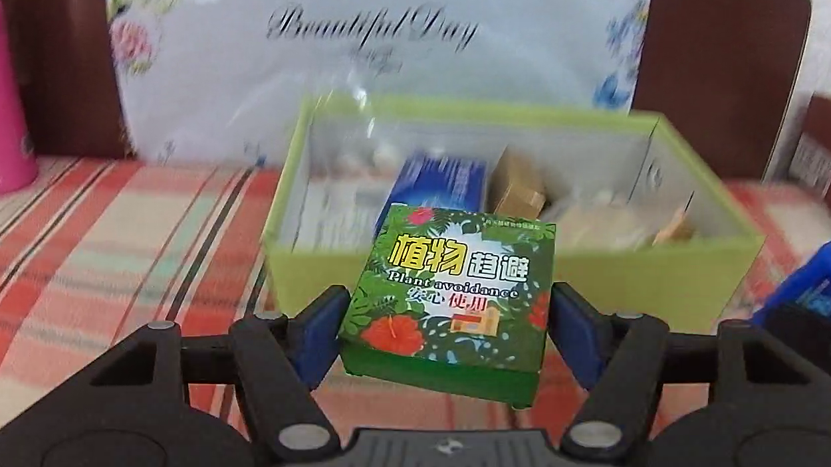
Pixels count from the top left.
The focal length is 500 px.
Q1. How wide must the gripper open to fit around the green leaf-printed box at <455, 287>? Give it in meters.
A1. 0.054 meters

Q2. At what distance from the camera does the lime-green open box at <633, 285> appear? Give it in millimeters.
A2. 252 millimeters

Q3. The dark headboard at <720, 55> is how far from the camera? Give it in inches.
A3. 16.8 inches

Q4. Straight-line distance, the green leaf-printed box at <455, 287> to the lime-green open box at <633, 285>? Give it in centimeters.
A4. 15.4 centimeters

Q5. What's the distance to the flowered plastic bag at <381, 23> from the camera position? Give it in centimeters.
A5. 39.0 centimeters

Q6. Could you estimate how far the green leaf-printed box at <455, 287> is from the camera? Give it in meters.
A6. 0.137 meters

